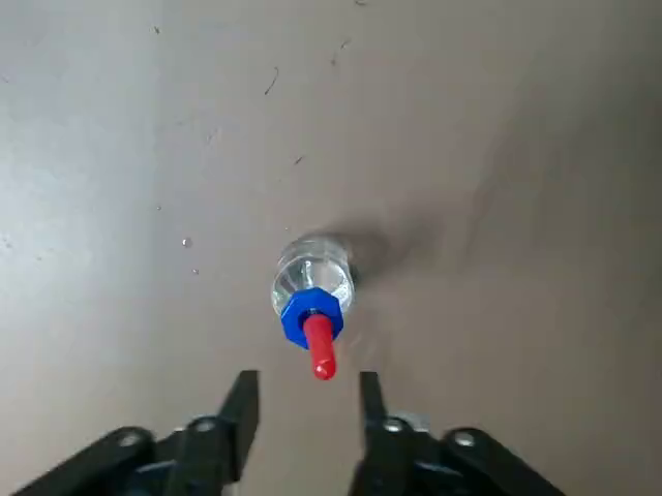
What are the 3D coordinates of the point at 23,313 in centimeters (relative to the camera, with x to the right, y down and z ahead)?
(-25.8, 5.3, 33.2)

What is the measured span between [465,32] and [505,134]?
81 millimetres

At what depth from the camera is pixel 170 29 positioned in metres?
0.278

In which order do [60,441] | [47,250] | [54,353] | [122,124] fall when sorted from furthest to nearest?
1. [60,441]
2. [54,353]
3. [47,250]
4. [122,124]

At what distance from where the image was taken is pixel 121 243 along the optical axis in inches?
12.57

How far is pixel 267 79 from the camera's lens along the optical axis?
29.1 centimetres

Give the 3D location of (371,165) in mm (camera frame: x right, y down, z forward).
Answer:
(31, -65, 312)

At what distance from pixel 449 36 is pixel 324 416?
33.7 centimetres

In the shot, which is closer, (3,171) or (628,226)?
(3,171)

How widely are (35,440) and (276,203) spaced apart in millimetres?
317

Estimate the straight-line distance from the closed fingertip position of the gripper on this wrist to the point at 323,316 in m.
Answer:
0.073

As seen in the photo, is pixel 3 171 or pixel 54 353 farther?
pixel 54 353

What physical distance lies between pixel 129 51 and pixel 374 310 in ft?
0.893

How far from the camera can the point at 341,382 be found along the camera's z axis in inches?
14.39

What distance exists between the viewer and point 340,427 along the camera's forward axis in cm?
37.9

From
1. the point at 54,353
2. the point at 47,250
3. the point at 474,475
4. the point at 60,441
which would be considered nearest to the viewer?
the point at 474,475

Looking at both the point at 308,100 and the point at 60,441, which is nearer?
the point at 308,100

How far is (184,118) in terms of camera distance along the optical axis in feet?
0.969

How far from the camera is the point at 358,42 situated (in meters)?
0.287

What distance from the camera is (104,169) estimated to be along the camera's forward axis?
303 mm

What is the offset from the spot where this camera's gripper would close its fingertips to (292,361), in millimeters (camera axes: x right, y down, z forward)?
(-27, 45, 201)

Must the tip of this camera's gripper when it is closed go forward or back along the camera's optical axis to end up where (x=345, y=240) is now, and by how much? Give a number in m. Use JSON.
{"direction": "forward", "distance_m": 0.172}

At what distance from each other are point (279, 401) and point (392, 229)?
188mm

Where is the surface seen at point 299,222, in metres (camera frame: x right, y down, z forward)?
(-0.026, -0.022, 0.322)

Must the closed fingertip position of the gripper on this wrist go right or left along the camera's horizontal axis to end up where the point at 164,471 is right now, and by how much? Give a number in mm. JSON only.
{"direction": "left", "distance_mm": 28}

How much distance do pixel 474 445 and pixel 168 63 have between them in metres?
0.302

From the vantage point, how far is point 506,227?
0.332 m
